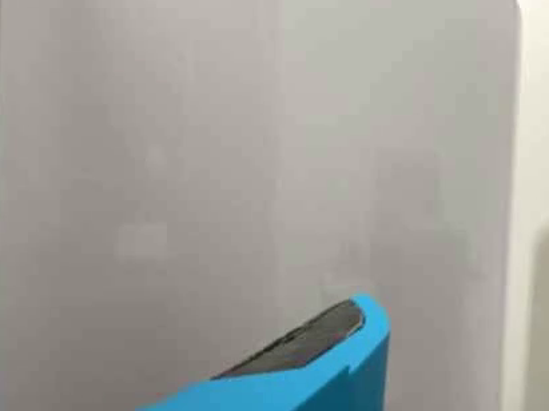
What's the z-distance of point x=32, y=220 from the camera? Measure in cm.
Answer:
29.9cm
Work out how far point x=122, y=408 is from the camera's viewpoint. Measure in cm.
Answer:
30.7cm
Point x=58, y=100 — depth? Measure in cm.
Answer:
29.6cm
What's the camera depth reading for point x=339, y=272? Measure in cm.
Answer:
31.3cm
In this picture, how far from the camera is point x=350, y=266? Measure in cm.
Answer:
31.3cm
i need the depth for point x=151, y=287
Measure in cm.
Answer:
30.4cm
